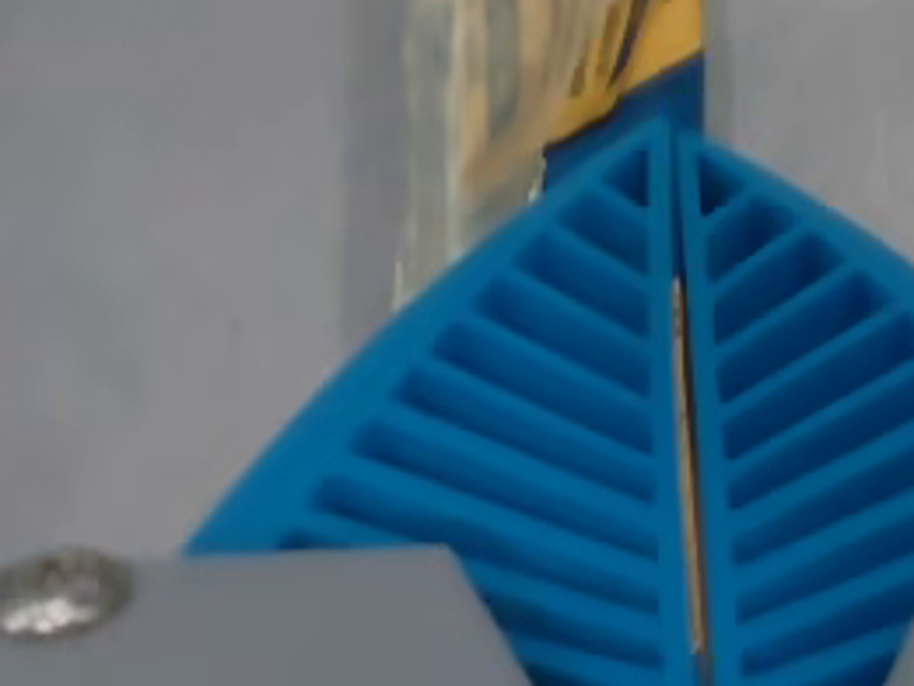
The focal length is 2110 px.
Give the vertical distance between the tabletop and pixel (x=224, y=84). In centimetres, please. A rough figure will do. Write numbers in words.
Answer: zero centimetres
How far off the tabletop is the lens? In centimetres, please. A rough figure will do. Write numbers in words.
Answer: twenty-three centimetres
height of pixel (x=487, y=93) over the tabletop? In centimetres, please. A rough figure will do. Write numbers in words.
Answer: four centimetres
